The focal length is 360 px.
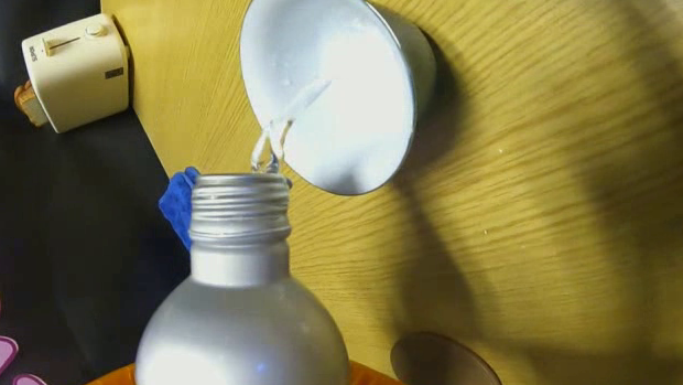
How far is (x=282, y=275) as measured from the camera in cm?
9.2

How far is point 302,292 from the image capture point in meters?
0.09

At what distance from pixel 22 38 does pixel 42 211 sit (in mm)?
321

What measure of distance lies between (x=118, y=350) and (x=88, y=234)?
18.2 centimetres

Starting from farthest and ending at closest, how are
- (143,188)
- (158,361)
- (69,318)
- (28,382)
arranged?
(143,188) → (69,318) → (28,382) → (158,361)

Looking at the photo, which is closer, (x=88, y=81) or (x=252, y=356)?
(x=252, y=356)

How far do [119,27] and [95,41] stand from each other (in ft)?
0.15

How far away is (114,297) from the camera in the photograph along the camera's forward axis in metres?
0.36

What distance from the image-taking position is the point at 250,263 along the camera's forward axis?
0.278 feet

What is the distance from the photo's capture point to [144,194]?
440mm

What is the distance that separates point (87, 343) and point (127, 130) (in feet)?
1.19

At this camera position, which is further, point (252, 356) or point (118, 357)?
point (118, 357)

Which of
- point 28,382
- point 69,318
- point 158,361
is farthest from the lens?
point 69,318

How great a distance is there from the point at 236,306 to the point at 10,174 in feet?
1.65

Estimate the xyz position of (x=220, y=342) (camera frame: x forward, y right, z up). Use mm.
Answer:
(73, -26, -41)

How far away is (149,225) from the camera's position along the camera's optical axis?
0.43 metres

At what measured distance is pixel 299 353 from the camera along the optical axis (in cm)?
7.9

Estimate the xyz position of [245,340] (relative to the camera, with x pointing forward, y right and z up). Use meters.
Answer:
(0.074, -0.021, -0.040)

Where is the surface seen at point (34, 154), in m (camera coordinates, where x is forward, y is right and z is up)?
(0.360, -0.431, 0.067)

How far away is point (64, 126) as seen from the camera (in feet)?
1.31

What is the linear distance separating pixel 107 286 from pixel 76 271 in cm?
4.8

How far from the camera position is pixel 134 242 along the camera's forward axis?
1.332ft
